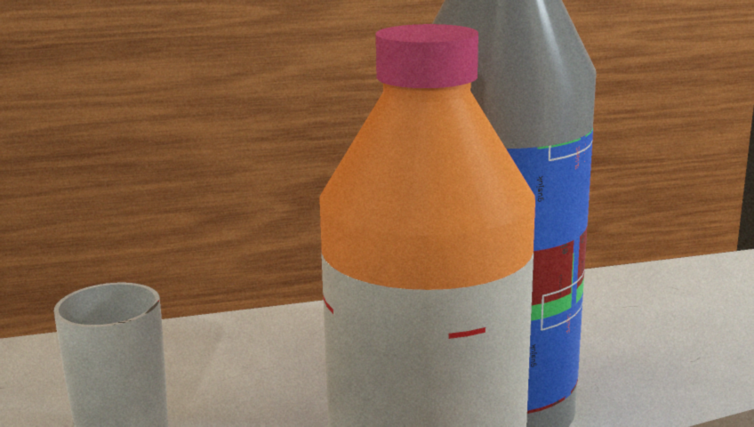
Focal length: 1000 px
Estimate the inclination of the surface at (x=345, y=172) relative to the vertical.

roughly 32°

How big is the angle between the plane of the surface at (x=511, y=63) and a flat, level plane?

roughly 62°

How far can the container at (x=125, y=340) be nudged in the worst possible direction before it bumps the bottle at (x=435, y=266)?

roughly 7 centimetres

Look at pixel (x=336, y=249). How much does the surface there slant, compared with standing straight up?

roughly 0°

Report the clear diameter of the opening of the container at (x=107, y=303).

roughly 3 centimetres

